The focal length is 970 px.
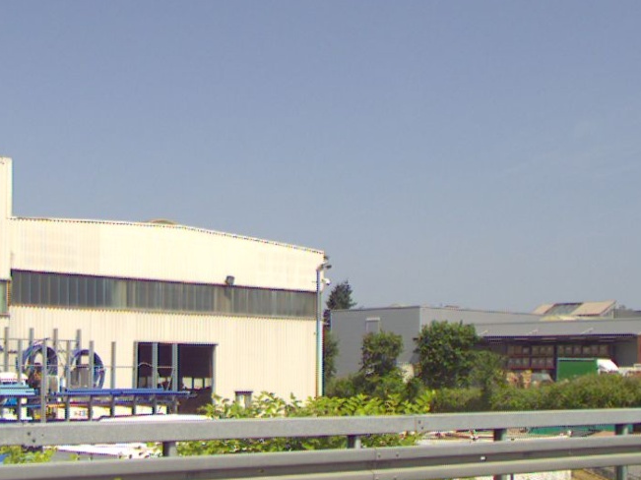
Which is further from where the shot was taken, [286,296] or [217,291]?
[286,296]

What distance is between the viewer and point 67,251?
4306 centimetres

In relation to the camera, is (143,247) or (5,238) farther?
(143,247)

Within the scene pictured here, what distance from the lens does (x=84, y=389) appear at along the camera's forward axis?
3803cm

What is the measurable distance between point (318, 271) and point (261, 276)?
13.8 feet

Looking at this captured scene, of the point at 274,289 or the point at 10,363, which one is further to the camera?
the point at 274,289

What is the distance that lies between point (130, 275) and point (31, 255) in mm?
5648

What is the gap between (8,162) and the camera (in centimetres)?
4116

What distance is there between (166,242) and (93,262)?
451 centimetres

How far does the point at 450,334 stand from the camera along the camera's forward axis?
2255 inches

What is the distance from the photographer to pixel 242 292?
50.9 meters

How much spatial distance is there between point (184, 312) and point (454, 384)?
15.5 meters

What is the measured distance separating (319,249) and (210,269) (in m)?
8.05

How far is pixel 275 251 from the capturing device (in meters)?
52.7

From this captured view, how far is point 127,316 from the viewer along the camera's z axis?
45268mm

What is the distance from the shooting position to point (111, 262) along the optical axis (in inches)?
1765

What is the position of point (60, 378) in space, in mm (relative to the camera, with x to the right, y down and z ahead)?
(-10256, 5217, 37275)

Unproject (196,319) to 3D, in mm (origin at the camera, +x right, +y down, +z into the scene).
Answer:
(-6187, 3737, 48348)

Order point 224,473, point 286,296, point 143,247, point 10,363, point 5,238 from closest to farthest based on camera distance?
point 224,473, point 10,363, point 5,238, point 143,247, point 286,296

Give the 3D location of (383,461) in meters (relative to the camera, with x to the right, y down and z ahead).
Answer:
(0.53, 1.85, 8.60)

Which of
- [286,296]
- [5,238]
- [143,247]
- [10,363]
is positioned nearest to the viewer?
[10,363]

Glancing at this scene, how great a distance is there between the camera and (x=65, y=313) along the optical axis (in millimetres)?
42755

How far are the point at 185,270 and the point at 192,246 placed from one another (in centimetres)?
129
